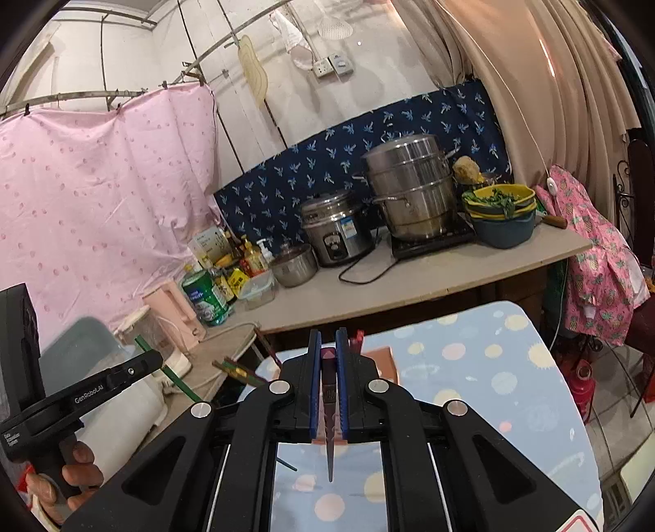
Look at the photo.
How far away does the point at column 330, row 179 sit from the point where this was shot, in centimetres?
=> About 109.2 centimetres
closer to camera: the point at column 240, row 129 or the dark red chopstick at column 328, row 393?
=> The dark red chopstick at column 328, row 393
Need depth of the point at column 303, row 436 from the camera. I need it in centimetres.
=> About 6.3 centimetres
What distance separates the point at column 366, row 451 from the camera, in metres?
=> About 0.326 metres
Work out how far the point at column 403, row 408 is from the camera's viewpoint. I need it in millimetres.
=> About 63 millimetres
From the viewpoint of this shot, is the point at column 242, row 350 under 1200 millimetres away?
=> Yes
